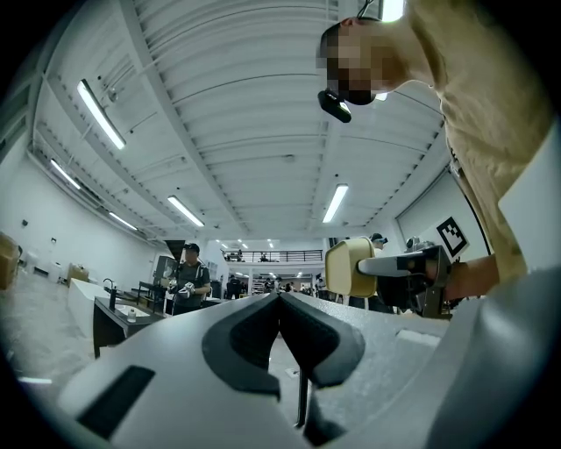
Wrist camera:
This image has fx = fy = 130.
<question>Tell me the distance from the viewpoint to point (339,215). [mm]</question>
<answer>3259 millimeters</answer>
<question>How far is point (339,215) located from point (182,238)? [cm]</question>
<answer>528.5 centimeters</answer>
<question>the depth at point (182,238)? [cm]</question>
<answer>426.0 centimeters</answer>
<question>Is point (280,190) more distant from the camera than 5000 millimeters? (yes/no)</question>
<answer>No</answer>
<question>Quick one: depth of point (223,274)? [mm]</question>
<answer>4548 millimeters</answer>
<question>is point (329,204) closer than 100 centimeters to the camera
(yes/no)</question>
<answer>No</answer>
